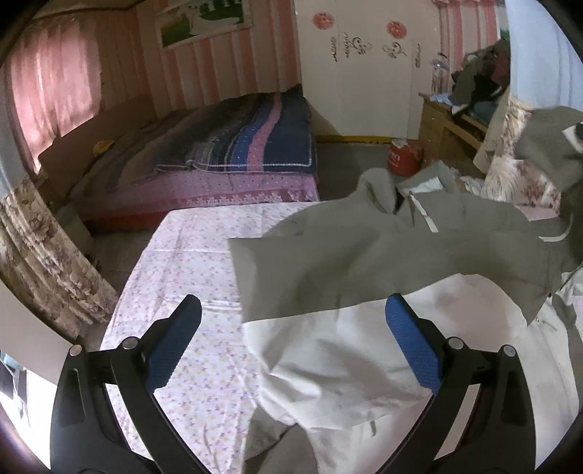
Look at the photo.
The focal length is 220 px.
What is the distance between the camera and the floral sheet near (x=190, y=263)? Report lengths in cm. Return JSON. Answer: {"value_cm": 29.8}
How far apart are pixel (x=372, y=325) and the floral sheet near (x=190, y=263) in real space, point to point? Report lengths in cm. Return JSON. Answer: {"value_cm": 25.0}
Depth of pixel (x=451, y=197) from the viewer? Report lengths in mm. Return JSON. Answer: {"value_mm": 285}
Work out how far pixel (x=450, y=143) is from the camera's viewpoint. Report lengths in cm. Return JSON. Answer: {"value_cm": 130.9}
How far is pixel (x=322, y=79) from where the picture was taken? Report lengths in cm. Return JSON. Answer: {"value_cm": 186.1}
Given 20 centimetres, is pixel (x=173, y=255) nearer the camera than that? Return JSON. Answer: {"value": false}
